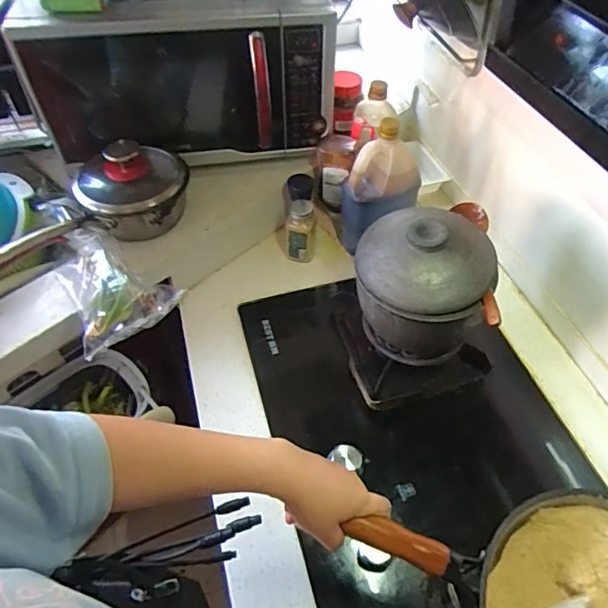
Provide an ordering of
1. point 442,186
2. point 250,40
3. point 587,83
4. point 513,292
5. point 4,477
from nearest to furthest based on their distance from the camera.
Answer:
point 4,477 → point 587,83 → point 250,40 → point 513,292 → point 442,186

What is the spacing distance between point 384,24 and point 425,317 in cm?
98.0

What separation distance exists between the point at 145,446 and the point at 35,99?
0.653 metres

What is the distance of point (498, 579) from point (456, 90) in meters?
0.807

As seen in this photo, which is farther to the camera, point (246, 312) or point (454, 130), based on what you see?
point (454, 130)

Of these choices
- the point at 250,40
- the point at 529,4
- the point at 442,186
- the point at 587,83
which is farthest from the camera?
the point at 442,186

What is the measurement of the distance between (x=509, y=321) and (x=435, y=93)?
494 mm

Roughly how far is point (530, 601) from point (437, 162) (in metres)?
0.825

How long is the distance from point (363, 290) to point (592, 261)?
370 mm

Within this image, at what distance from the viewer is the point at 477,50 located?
82.5 centimetres

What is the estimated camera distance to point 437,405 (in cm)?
74.6

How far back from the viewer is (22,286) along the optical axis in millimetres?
765

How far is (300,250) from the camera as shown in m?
0.908

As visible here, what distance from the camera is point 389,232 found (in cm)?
64.6

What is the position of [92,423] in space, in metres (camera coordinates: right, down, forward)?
(-0.158, 0.089, 0.383)

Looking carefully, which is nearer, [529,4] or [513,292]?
[529,4]

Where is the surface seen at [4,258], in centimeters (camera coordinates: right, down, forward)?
(-39.4, -6.2, 66.5)

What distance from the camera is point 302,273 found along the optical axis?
2.952 ft

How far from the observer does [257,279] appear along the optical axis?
885 mm

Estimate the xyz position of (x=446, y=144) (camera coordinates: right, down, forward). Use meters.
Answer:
(0.302, -0.337, 0.997)

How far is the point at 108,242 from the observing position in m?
0.787

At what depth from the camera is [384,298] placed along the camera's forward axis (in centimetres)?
61.5

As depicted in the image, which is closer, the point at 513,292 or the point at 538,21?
the point at 538,21
